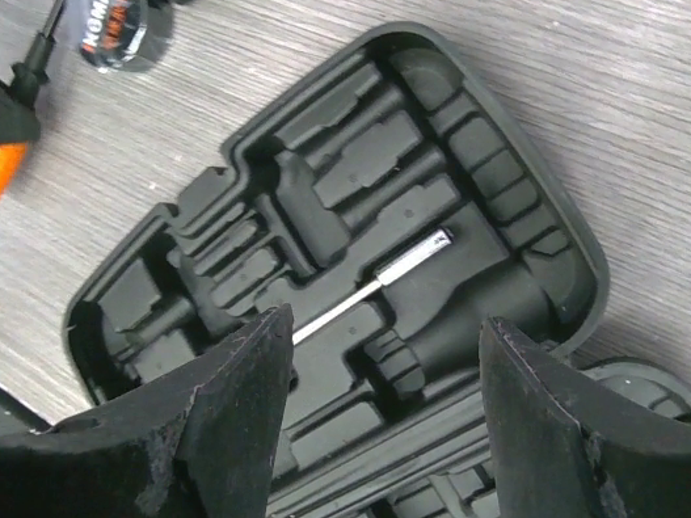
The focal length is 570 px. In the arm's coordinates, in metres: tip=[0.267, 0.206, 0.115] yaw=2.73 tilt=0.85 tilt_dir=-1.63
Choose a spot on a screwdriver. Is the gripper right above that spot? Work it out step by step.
Screwdriver: at (439, 239)
Going straight down, the gripper lands at: (465, 282)
Error right in the image: about -0.009 m
Error up in the image: about 0.018 m
Image right, in the arm's axes = (cos(yaw), sin(yaw)) = (cos(2.73), sin(2.73)) = (-0.916, 0.400)
Image up, in the arm's axes = (-sin(yaw), cos(yaw)) = (-0.400, -0.916)
Move = error right * image right + error up * image up = -0.009 * (-0.916, 0.400) + 0.018 * (-0.400, -0.916) = (0.001, -0.020) m
Goal = tip + move = (0.267, 0.206) + (0.001, -0.020) = (0.268, 0.186) m
Length of the move = sqrt(0.001^2 + (-0.020)^2) = 0.02002 m
Lined up (within 0.02 m)? 0.02002 >= 0.02, so no
